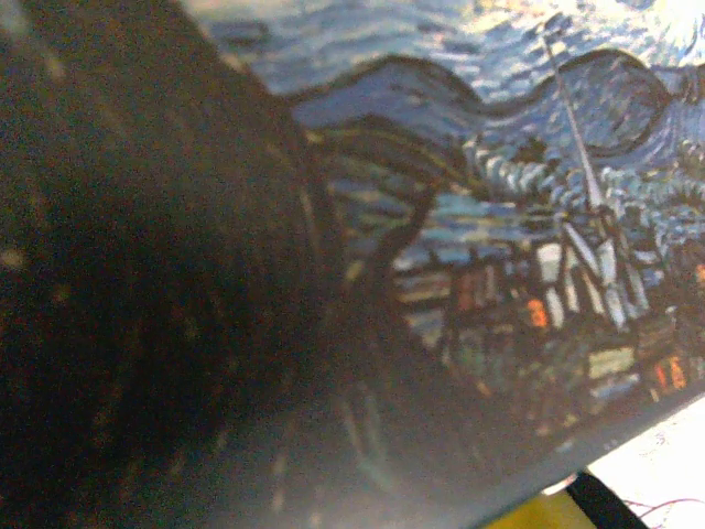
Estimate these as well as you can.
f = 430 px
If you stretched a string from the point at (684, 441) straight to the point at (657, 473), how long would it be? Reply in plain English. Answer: The Euclidean distance from the point at (684, 441) to the point at (657, 473) measures 2.7 centimeters.
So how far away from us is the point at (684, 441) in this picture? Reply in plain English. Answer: The distance from the camera to the point at (684, 441) is 18.0 centimeters.
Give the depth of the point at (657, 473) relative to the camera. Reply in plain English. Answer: The point at (657, 473) sits 16.5 centimeters from the camera.
